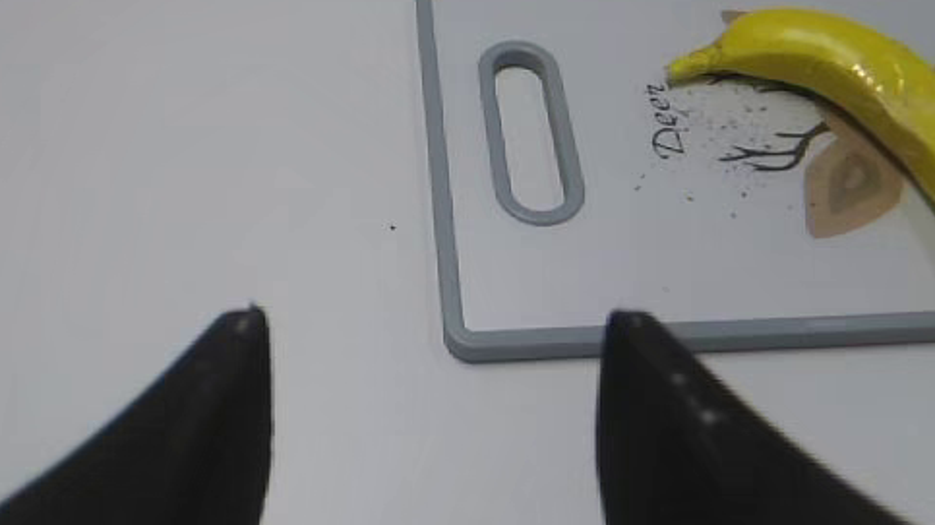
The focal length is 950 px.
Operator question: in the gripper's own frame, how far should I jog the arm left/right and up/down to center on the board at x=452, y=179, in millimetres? right: 12 mm; down: 101 mm
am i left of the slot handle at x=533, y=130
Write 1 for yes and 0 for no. 1
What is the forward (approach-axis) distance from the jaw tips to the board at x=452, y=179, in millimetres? 300 mm
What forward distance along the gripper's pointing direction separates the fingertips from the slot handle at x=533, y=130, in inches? 12.9 in
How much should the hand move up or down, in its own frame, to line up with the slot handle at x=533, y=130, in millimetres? down: 88 mm
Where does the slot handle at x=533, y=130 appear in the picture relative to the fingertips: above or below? above
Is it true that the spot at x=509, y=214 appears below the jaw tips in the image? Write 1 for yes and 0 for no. 0
